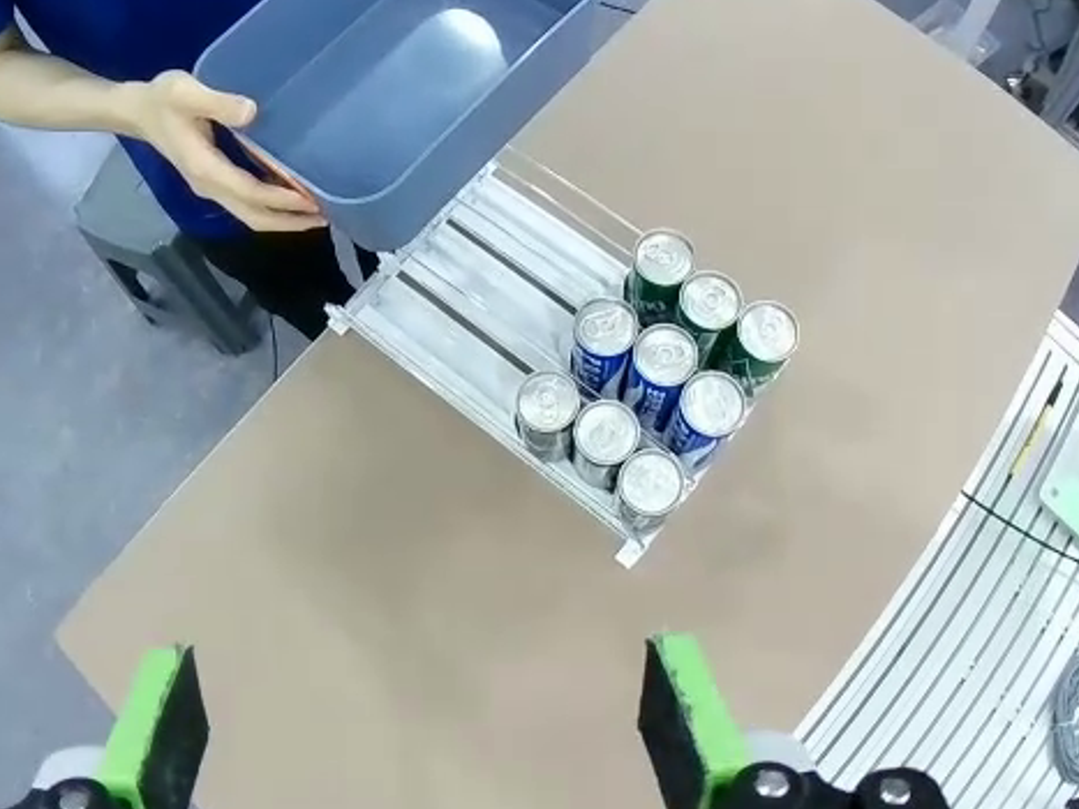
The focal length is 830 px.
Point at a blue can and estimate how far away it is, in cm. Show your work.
Position in the image: (608, 322)
Edges: (574, 342), (629, 351)
Span in the image = √((629 − 574)² + (351 − 342)²) = 56 px
True span ≈ 4.4 cm
Distance from the camera = focal length × true span ÷ span in the image = 830 × 4.4 ÷ 56 = 65.2 cm
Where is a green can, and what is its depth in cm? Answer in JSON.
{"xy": [664, 253], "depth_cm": 65.4}
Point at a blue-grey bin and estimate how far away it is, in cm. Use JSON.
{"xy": [403, 56], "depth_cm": 63.7}
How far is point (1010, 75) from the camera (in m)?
1.770
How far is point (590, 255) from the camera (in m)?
0.806
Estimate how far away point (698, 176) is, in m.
0.818
